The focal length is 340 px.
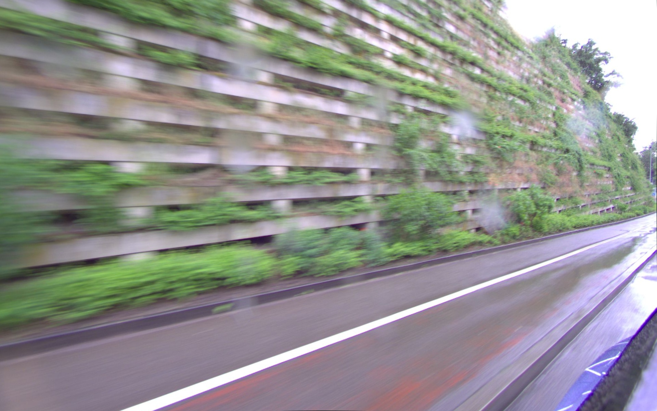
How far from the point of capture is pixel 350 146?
787cm

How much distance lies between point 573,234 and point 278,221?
12.9m

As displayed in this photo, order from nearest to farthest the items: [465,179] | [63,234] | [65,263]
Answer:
[63,234]
[65,263]
[465,179]

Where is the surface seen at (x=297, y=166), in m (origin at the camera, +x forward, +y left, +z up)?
(6.57, 0.51, 0.64)

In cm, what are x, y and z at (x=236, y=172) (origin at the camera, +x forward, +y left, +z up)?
(564, 145, 47)

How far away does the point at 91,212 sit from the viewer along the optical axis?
440 centimetres

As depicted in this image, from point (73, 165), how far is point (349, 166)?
4.99 metres

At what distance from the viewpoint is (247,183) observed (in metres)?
5.67

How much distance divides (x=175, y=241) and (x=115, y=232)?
2.46 ft

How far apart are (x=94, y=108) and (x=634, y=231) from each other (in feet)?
66.8

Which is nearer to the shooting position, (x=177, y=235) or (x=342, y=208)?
(x=177, y=235)

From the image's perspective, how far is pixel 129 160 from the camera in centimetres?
467

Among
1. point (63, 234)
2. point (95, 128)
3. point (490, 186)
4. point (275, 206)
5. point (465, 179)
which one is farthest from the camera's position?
point (490, 186)

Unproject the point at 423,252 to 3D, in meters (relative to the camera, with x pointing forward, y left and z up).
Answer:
(7.30, -2.13, -1.05)

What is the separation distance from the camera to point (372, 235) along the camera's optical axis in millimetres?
6656

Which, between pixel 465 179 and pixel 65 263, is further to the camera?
pixel 465 179

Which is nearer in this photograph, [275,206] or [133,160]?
[133,160]

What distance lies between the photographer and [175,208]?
17.2 feet

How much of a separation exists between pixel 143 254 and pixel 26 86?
2.37 meters

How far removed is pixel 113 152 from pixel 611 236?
1642 centimetres

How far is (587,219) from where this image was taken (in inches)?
653

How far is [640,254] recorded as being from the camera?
29.6ft

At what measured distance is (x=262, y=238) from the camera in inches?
243
